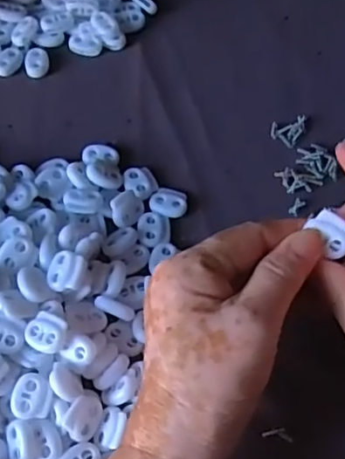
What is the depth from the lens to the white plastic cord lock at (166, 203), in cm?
34.7
